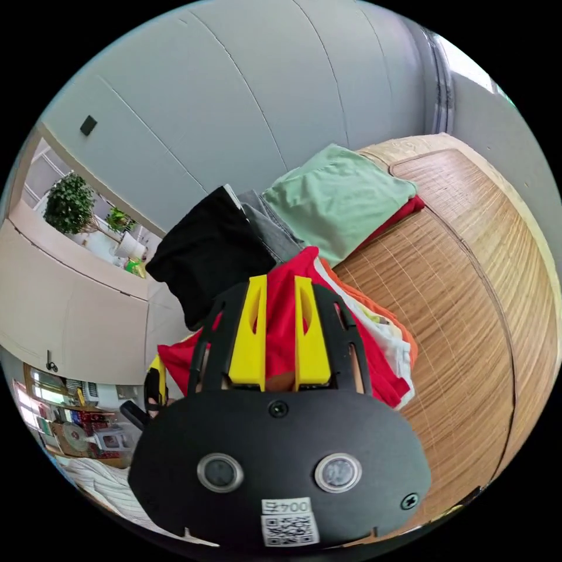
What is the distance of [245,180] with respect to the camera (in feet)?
3.101

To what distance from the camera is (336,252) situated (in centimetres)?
33.5

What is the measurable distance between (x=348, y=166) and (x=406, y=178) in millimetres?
223

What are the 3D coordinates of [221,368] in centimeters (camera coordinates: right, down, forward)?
(-2.6, 3.6, 6.1)

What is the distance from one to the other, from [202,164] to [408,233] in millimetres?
1042

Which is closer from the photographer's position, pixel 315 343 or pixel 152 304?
pixel 315 343

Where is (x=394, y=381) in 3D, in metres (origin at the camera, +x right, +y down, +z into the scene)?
(0.154, 0.133, 0.167)

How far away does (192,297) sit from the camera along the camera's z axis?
305mm

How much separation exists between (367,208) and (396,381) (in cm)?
33.7

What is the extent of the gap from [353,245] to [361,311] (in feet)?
0.492

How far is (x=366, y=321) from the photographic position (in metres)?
0.215

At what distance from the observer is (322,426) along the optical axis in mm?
39

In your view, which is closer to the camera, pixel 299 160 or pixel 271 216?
pixel 271 216

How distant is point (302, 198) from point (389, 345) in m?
0.356

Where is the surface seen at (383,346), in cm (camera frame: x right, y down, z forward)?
(14.4, 8.8, 19.5)

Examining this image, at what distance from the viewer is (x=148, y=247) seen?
202.9 centimetres

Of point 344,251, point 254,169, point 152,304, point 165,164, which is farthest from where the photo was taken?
point 152,304

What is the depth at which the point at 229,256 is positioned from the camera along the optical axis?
31.3 cm

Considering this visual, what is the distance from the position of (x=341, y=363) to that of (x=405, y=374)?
214mm

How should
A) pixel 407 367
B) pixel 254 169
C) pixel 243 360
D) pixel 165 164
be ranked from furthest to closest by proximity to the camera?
pixel 254 169 > pixel 165 164 > pixel 407 367 > pixel 243 360

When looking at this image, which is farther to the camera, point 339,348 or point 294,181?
point 294,181

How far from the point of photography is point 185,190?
0.811 metres

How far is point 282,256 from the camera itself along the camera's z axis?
31.5cm
